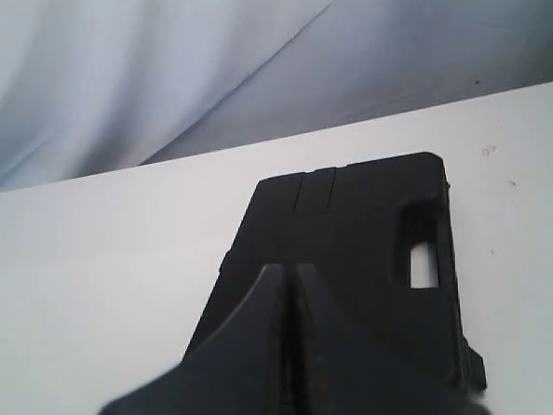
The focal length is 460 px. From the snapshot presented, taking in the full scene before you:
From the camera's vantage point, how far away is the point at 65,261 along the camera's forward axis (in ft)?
2.174

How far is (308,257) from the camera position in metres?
0.425

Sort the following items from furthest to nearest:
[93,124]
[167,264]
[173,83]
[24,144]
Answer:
[24,144] > [93,124] > [173,83] > [167,264]

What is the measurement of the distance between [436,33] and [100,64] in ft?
2.205

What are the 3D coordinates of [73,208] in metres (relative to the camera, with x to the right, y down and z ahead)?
(-0.342, 0.002, 0.783)

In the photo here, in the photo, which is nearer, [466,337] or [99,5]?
[466,337]

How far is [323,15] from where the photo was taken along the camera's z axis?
843mm

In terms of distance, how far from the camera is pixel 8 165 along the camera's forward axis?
4.003ft

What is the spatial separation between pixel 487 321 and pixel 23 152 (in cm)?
116.4

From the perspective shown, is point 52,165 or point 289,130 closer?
point 289,130

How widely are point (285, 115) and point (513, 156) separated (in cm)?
56.4

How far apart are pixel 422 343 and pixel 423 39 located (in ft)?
2.262

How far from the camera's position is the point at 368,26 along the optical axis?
2.776 feet

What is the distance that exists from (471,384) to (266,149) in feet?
1.537

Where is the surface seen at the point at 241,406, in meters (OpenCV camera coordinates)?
(-0.004, 0.024, 0.056)

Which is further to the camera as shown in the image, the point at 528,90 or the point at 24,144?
the point at 24,144

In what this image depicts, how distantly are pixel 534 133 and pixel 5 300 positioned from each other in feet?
2.330

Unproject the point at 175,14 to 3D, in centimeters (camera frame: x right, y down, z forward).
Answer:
(-19.1, -36.5, 86.5)

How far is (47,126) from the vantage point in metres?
1.099

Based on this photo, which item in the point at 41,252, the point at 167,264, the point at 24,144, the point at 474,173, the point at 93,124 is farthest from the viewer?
the point at 24,144

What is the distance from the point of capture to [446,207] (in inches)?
17.18

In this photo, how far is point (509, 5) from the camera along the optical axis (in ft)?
2.568

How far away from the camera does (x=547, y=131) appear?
0.533 m
